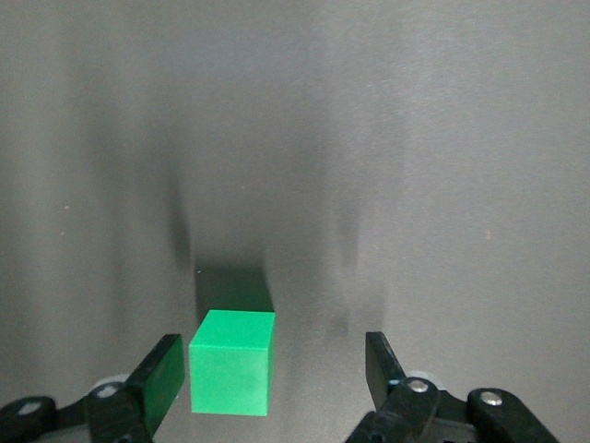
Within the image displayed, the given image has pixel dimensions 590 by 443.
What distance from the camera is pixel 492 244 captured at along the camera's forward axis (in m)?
0.172

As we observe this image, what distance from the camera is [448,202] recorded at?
0.554 ft

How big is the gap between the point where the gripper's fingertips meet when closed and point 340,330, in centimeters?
3.8

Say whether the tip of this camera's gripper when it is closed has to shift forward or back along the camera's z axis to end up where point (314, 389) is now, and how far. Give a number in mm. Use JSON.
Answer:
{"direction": "forward", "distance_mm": 26}

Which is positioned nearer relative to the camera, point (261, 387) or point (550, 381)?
point (261, 387)

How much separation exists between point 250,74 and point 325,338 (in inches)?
5.23

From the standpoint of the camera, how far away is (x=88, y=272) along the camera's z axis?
18.0 cm

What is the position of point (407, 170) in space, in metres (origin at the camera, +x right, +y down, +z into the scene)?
(0.051, -0.026, 0.166)

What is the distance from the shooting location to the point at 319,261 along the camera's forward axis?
17.6 cm

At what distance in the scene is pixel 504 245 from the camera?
0.172 meters

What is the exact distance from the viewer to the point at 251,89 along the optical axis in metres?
0.160

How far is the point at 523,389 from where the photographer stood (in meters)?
0.188

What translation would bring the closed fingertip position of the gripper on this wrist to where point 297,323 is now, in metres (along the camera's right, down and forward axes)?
(0.010, -0.012, 0.019)

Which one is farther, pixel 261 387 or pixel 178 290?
pixel 178 290

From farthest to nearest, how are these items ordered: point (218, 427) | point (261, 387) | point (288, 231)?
1. point (218, 427)
2. point (288, 231)
3. point (261, 387)

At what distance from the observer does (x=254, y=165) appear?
0.548ft

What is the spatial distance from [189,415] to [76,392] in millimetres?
63

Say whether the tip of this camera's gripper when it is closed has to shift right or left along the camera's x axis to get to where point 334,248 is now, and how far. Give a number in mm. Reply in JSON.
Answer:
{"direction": "right", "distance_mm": 28}

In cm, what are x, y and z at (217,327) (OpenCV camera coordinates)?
(-3.7, 4.7, 16.4)

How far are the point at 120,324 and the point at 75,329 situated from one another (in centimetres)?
2.5

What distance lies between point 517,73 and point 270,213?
0.415ft

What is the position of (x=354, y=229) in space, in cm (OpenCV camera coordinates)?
(2.7, 0.2, 17.2)

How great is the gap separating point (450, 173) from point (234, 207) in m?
0.103

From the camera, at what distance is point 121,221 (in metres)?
0.174

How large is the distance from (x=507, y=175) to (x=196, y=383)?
0.550 ft

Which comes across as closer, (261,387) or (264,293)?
(261,387)

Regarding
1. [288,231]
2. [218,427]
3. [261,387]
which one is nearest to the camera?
[261,387]
